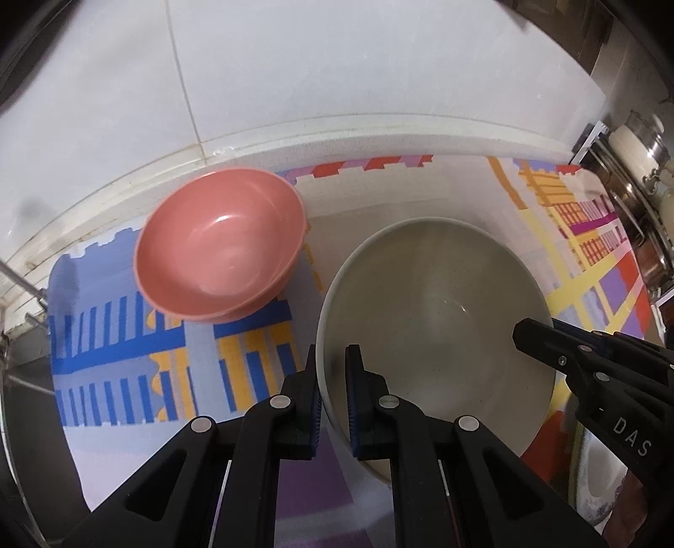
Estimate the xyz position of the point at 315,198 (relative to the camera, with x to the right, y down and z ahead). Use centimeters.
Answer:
(-1.8, -8.2, 23.2)

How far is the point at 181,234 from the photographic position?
0.595 ft

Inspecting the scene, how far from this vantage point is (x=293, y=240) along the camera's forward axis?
0.167 m

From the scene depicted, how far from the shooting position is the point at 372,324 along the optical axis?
0.453 ft

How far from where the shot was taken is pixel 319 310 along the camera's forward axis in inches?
7.50

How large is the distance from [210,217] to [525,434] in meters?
0.262

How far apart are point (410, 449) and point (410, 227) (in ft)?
0.335

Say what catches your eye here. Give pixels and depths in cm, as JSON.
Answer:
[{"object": "pink bowl", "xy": [221, 249], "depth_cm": 19.8}]

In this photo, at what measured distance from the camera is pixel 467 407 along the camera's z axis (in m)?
0.126

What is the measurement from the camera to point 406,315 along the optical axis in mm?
143

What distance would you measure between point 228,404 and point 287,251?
0.113 m

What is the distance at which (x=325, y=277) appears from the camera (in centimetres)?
20.2

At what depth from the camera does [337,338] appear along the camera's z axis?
122 mm

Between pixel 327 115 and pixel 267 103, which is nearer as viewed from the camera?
pixel 267 103

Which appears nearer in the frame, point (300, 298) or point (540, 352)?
point (540, 352)

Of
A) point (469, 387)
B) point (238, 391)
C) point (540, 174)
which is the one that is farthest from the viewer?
point (540, 174)

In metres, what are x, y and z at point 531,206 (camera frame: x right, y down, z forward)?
(0.274, -0.111, 0.270)

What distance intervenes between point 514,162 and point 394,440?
43.1cm
